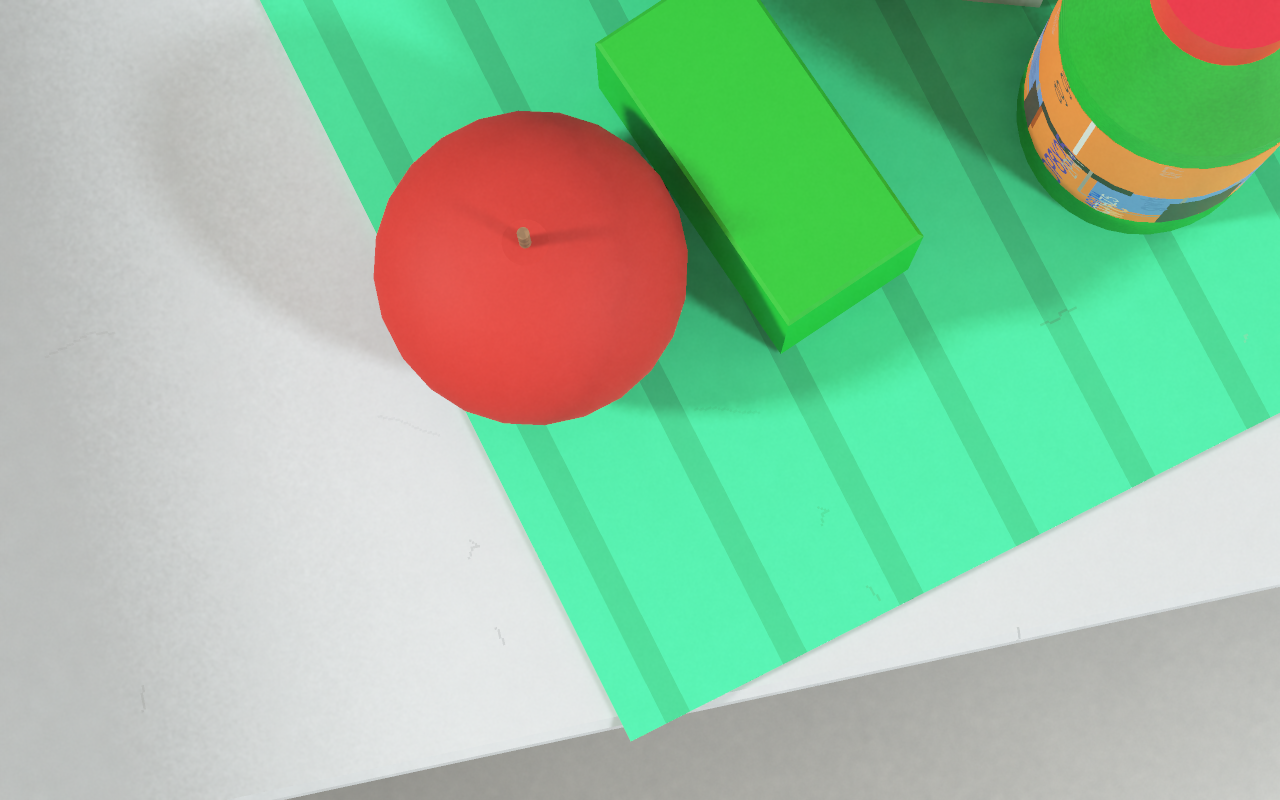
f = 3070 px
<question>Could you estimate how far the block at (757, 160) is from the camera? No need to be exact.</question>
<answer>approx. 0.64 m</answer>
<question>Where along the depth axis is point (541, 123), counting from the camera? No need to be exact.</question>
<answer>approx. 0.64 m</answer>
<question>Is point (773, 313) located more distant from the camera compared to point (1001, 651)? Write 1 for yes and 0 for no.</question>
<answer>0</answer>
